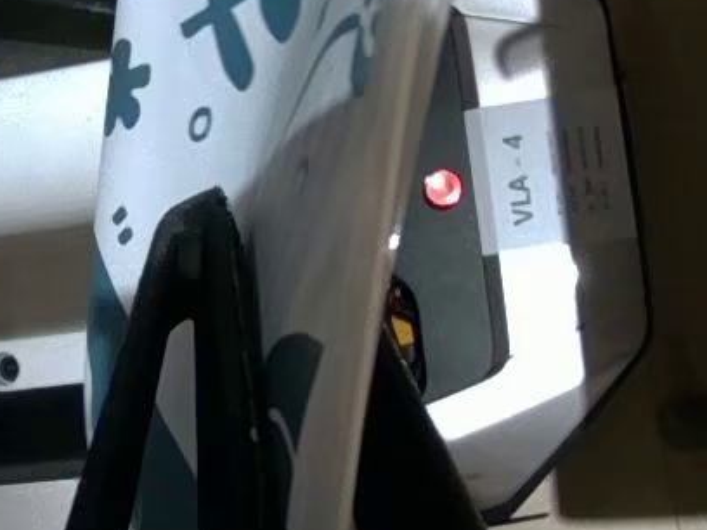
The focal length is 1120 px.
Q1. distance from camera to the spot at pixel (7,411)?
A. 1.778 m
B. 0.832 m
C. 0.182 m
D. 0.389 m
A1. D.

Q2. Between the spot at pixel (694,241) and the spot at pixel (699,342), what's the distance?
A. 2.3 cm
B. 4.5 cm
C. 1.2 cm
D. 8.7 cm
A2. D.

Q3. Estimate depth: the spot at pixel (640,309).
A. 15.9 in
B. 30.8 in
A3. B.

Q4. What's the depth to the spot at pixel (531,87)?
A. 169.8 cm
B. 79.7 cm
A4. B.

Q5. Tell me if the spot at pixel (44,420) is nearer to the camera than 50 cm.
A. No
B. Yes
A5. B.

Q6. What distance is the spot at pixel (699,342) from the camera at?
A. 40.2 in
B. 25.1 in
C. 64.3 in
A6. A.

